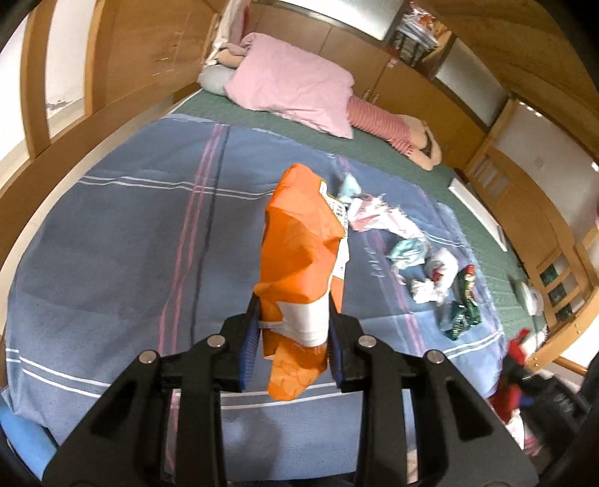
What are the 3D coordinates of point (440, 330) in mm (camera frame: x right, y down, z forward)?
(270, 161, 326)

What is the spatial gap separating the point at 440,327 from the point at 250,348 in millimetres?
394

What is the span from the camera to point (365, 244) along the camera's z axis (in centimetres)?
40.0

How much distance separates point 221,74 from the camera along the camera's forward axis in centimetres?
63.4

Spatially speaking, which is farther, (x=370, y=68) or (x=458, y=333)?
(x=370, y=68)

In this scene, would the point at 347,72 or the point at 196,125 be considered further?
the point at 347,72

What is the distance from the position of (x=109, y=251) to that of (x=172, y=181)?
15.8 centimetres

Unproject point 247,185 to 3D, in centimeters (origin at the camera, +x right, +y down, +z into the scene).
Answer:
(-7.4, -9.6, 38.6)

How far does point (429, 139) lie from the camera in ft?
3.158

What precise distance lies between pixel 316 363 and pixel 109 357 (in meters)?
0.204

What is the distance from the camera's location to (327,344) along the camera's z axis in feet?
0.298

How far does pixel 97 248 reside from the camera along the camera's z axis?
0.212 meters

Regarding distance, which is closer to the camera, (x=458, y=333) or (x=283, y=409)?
(x=283, y=409)

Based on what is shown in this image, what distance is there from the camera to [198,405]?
46mm

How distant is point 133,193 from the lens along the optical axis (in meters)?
0.285

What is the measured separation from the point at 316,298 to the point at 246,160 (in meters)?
0.409

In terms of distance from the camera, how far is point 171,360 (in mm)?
66

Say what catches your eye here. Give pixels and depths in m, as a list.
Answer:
- pink pillow (295, 85): 0.660 m
- white flat box (479, 211): 1.000 m
- striped plush toy (389, 131): 0.932 m
- blue bedspread (130, 232): 0.247 m
